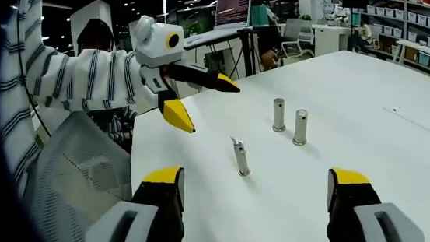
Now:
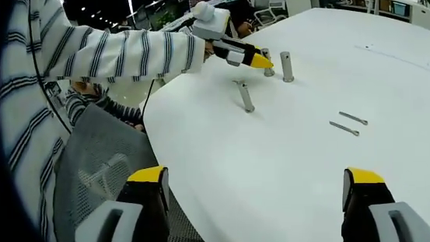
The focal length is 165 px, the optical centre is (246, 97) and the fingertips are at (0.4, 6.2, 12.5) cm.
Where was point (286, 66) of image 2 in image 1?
[300, 128]
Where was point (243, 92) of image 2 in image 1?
[239, 155]
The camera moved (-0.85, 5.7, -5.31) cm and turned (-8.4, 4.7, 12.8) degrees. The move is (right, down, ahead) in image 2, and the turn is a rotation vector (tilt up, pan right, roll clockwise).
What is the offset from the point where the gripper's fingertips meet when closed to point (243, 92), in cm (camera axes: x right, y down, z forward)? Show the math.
In image 1: (239, 155)
Lens distortion: small
With the camera's turn undone = (239, 155) rotated by (8.4, -4.7, -12.8) degrees = (236, 131)
Shift in y = 131 − 92 = 39 px
Pixels from centre = 131 − 97 = 34 px
Depth = (focal length × move down − pixels from centre × move ahead) ÷ shift = (165 × 5.7 − 34 × (-5.31)) ÷ 39 = (940.5 − (-180.54)) ÷ 39 = 1121.04 ÷ 39 = 28.7 cm
Right of the camera = (x − centre x) × depth ÷ focal length = (243 − 246) × 28.7 ÷ 165 = -0.5 cm
Down from the camera = (y − centre y) × depth ÷ focal length = (92 − 97) × 28.7 ÷ 165 = -0.9 cm
Offset = (right, down, depth) − fingertips = (-0.5, -0.9, 28.7) − (0.4, 6.2, 12.5) = (-0.9, -7.1, 16.2) cm
Between the fingers? no
